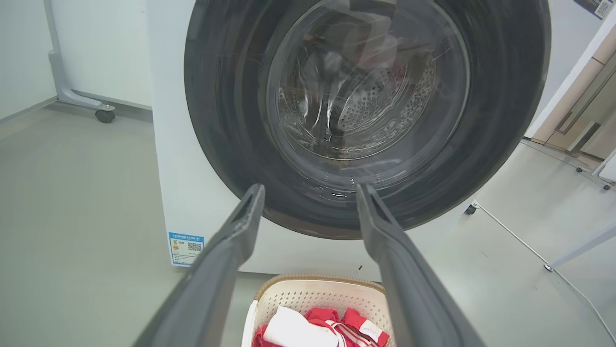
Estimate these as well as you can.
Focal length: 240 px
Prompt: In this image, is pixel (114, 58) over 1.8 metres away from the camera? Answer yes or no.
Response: No

